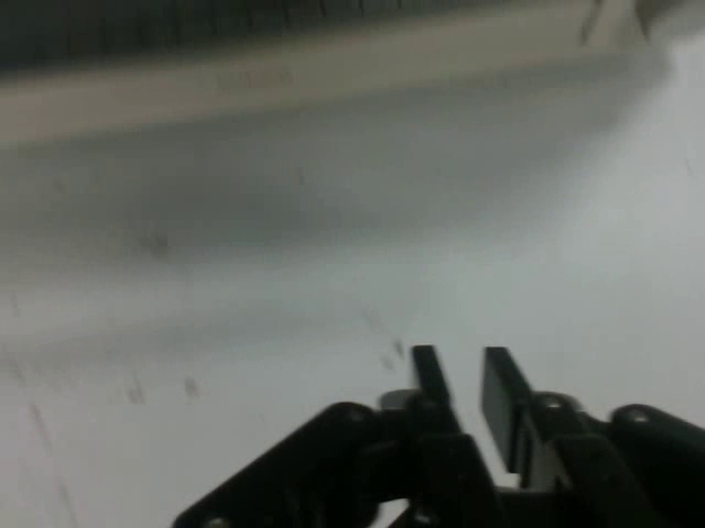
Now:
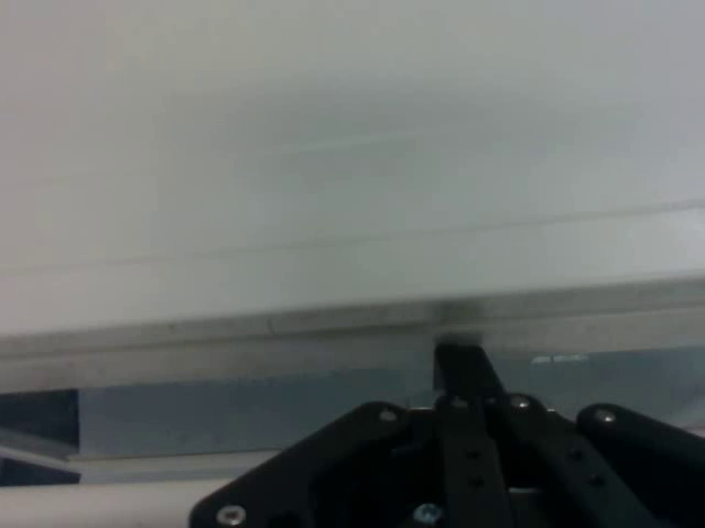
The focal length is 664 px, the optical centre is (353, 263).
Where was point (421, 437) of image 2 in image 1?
moved
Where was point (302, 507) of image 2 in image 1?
on the gripper
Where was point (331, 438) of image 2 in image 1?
moved
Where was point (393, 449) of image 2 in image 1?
moved
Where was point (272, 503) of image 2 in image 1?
on the gripper
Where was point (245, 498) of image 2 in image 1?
on the gripper
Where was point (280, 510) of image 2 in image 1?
on the gripper
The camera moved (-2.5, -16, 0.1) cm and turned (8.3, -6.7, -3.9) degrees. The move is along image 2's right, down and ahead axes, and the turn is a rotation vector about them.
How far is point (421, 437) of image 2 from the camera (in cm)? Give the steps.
Same point in image 1: it moved, so can't triangulate
Estimated depth ≈ 12.9 cm
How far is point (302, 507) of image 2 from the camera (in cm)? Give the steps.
Same point in image 1: it moves with the camera, so can't triangulate
Estimated depth ≈ 10.3 cm
